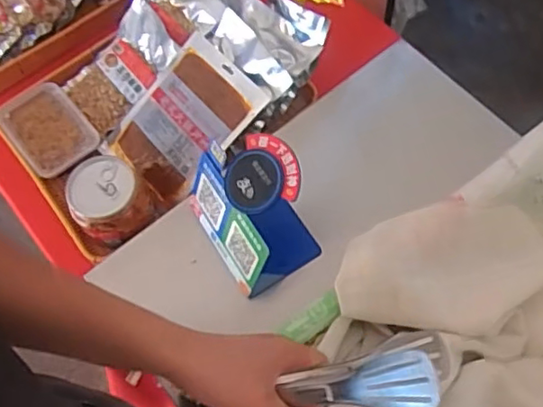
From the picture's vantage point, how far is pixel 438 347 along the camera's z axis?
523 millimetres

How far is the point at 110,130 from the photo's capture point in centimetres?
102.2

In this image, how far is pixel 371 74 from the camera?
97.6 cm

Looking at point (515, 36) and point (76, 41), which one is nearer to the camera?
point (76, 41)

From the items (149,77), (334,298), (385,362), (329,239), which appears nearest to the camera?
(385,362)

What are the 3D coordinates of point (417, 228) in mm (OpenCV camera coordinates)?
(164, 28, 689)

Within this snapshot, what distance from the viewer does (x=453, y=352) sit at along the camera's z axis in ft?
2.131

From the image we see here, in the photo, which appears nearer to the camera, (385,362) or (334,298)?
(385,362)

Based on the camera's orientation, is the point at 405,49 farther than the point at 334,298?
Yes

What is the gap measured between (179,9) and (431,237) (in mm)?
596

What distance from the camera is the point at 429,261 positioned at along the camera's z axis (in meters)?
0.669

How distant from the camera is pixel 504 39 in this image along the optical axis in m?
2.085

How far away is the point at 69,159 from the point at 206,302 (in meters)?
0.342

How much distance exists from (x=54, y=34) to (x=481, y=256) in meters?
0.838

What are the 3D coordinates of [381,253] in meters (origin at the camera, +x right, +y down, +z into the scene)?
(0.122, 0.055, 0.679)

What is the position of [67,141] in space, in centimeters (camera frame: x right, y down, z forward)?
(-33.6, -10.1, 100.2)

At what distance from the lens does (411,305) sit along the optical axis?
653 mm

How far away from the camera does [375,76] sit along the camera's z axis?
98.0cm

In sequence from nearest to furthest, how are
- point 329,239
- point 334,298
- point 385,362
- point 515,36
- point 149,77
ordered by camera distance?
point 385,362 → point 334,298 → point 329,239 → point 149,77 → point 515,36

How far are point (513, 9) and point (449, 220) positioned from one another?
174.0cm

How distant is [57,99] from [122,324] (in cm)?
67.0

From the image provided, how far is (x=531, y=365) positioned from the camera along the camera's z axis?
677 mm

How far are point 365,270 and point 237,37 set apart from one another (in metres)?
0.455
